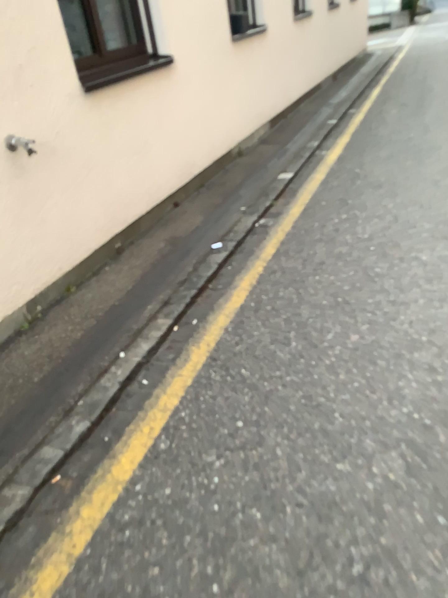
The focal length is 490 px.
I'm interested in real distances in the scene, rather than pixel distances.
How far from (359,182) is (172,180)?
5.10 ft

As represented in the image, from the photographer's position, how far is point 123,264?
3152mm

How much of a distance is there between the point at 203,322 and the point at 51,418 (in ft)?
2.87

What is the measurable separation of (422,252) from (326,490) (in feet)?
5.71

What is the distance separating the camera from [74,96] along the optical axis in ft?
9.06

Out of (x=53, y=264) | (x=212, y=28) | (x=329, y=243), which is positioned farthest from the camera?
(x=212, y=28)

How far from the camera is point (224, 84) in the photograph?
481 centimetres

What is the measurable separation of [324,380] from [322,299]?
648 millimetres

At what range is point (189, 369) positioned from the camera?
2.16 meters

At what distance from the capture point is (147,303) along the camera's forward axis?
105 inches

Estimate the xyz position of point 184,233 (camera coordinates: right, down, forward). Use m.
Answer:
(-0.28, -0.42, 3.50)

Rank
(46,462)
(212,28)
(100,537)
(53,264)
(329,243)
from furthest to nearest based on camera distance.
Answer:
(212,28) > (329,243) > (53,264) > (46,462) > (100,537)

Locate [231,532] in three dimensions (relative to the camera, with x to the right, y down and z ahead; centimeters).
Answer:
(2, 70, 142)

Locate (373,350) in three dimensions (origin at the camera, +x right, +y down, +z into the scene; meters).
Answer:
(0.64, 0.24, 2.06)

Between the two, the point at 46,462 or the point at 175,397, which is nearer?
the point at 46,462

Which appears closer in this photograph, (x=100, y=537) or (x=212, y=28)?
(x=100, y=537)

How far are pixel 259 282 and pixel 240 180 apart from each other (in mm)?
2023

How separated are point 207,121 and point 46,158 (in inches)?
88.8

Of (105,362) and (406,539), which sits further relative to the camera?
(105,362)

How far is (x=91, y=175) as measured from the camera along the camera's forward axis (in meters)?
2.95

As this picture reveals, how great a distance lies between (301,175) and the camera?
4496 millimetres

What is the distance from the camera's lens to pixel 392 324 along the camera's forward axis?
2207 millimetres

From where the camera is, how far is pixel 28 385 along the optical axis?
2125 millimetres
